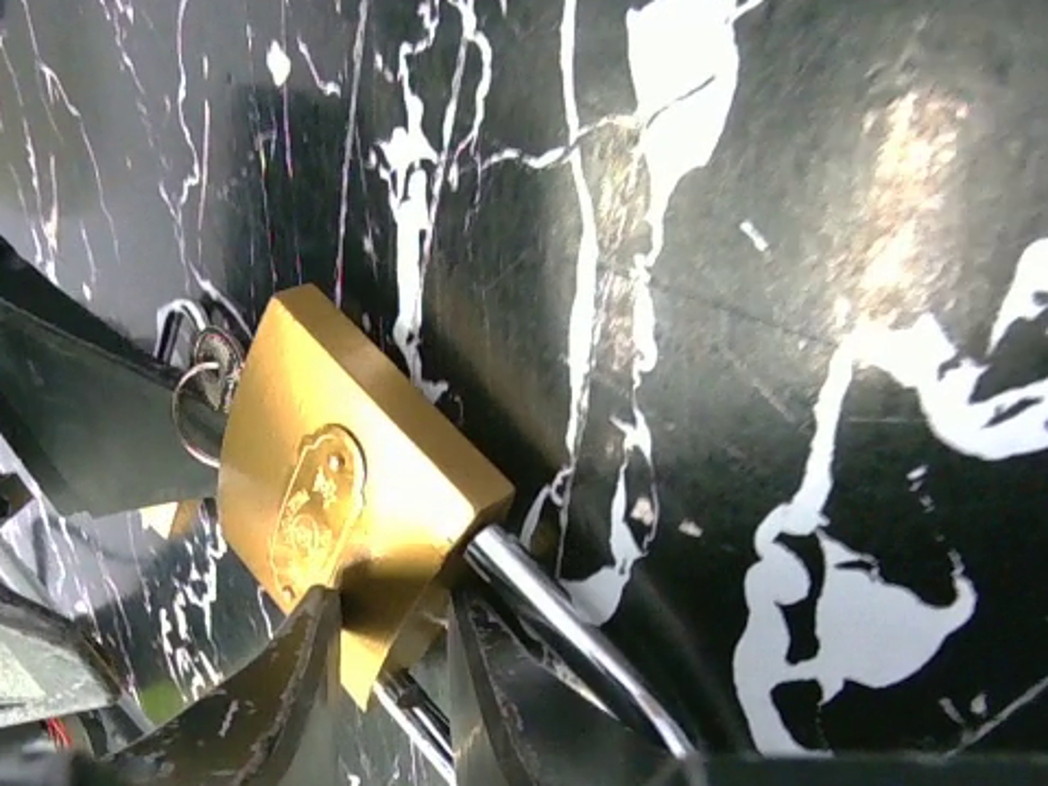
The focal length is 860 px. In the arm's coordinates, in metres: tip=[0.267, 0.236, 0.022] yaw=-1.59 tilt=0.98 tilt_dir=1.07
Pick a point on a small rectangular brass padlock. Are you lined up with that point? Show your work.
Small rectangular brass padlock: pixel (350, 490)
Where the gripper would land if it went straight down: (395, 594)
Gap right in the picture ≈ -0.002 m
Gap up in the picture ≈ 0.021 m
Picture right, in the arm's axes = (cos(yaw), sin(yaw)) = (cos(-1.59), sin(-1.59)) = (-0.019, -1.000)
Picture up, in the arm's axes = (-sin(yaw), cos(yaw)) = (1.000, -0.019)
Move = gap right * picture right + gap up * picture up = -0.002 * (-0.019, -1.000) + 0.021 * (1.000, -0.019) = (0.021, 0.002) m
Target = tip + move = (0.267, 0.236) + (0.021, 0.002) = (0.288, 0.238) m
Distance to move = sqrt(0.021^2 + 0.002^2) = 0.021 m
Lined up (within 0.02 m)? 0.021 >= 0.02, so no
